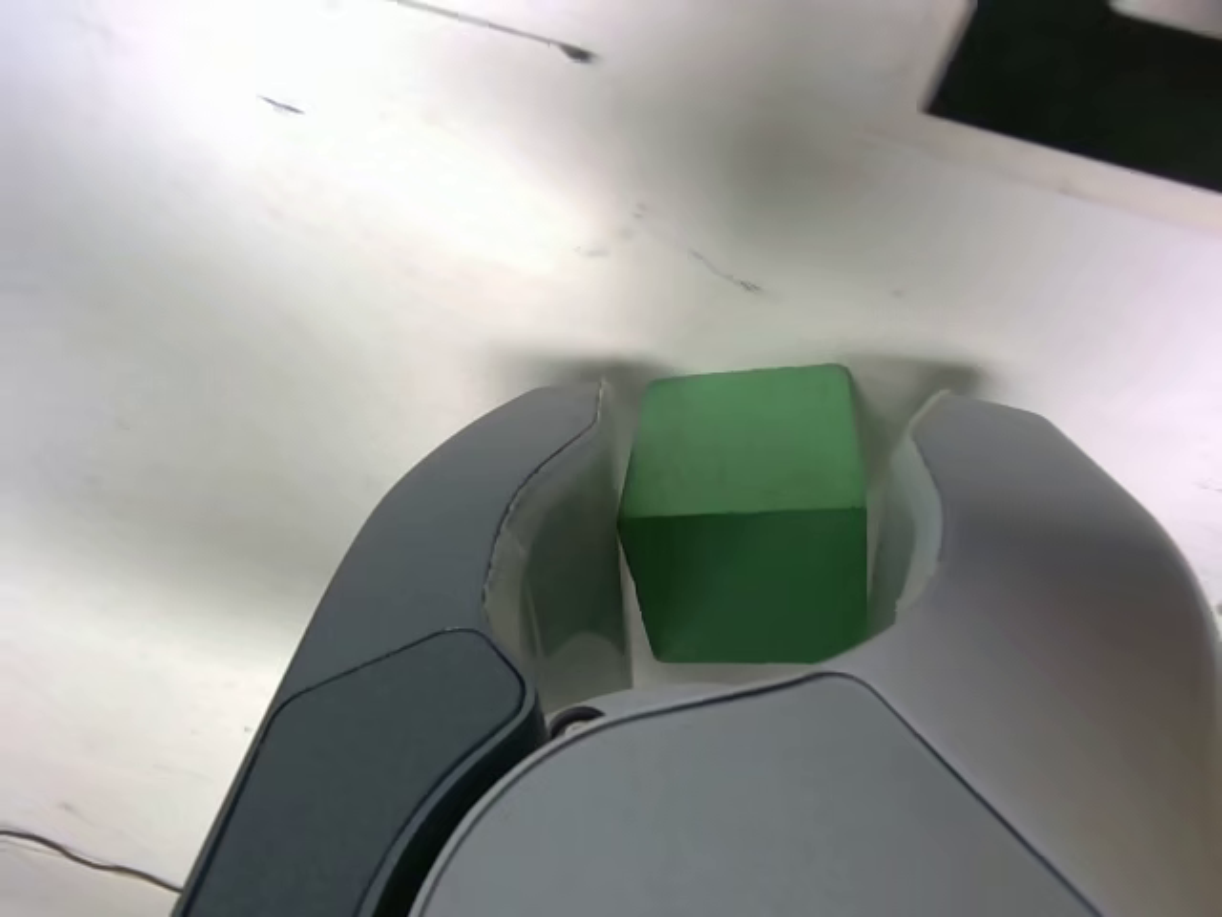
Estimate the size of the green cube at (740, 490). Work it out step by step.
Real size ≈ 5.3 cm
Edge pixels: (735, 374), (749, 662)
Size in the image = √((749 − 735)² + (662 − 374)²) = 288 px
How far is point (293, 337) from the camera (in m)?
0.159
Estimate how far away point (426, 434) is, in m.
0.171
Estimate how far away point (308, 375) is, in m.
0.166
